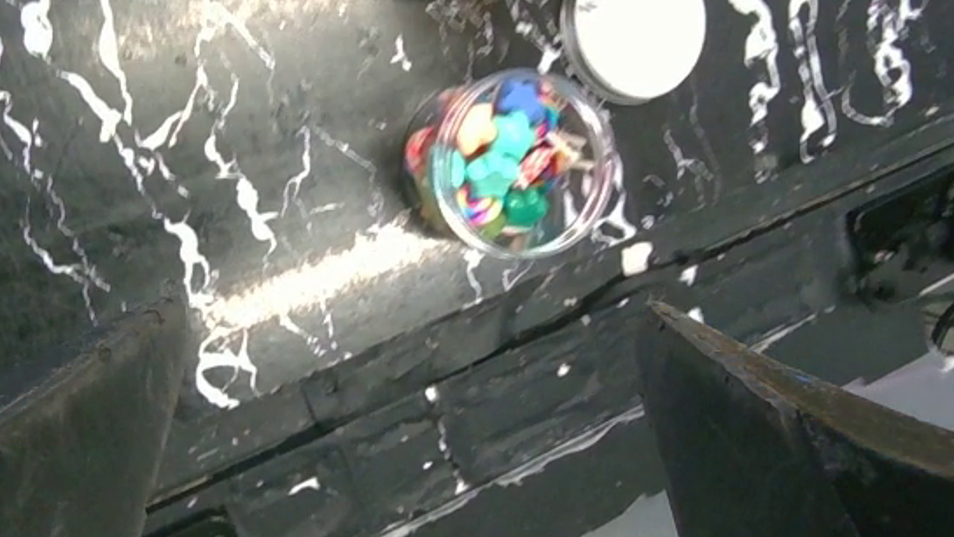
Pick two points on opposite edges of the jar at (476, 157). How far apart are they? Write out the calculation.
Physical size ≈ 9.7 cm
Edge pixels: (404, 148), (612, 176)
Size in pixels = sqrt((612 - 404)^2 + (176 - 148)^2) = 210 px
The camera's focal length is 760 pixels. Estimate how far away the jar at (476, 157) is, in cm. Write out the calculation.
Distance = focal length * physical size / size in pixels = 760 * 9.7 / 210 = 35.1 cm
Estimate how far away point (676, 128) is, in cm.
42.9
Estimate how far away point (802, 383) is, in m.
0.100
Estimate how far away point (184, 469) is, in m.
0.356
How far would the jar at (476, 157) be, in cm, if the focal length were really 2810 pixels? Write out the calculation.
Distance = focal length * physical size / size in pixels = 2810 * 9.7 / 210 = 129.8 cm
